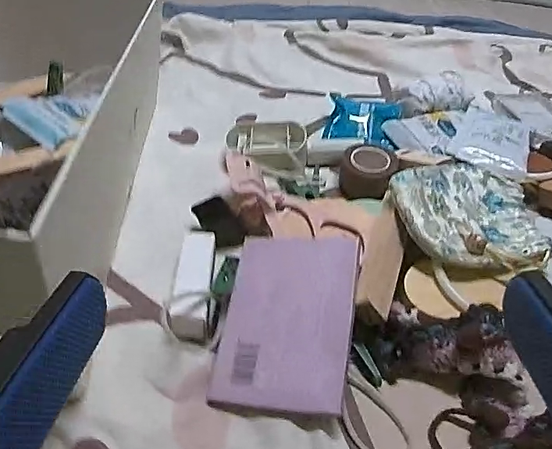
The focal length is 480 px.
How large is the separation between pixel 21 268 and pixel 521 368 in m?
0.224

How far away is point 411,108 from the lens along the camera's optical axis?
0.405 m

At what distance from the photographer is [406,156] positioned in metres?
0.342

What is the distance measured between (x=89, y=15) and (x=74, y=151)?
0.263 m

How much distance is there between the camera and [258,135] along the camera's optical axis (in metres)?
0.380

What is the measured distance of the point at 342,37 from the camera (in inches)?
19.96

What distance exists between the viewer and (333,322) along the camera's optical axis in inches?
8.93

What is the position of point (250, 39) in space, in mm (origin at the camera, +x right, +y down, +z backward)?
(-30, -204, -506)

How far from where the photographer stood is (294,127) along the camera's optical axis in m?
0.379

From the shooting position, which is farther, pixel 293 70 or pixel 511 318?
pixel 293 70

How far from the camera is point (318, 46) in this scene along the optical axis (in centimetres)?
50.9

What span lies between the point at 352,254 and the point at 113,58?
28.8 centimetres

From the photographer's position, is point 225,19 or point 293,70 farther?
point 225,19

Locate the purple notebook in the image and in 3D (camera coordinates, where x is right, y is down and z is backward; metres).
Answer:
(286,325), at (0.005, 0.050, -0.233)

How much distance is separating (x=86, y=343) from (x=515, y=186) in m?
0.305

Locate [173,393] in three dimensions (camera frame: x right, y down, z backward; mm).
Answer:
(-50, 85, -225)

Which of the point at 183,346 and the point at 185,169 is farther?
the point at 185,169

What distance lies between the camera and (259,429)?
0.695ft
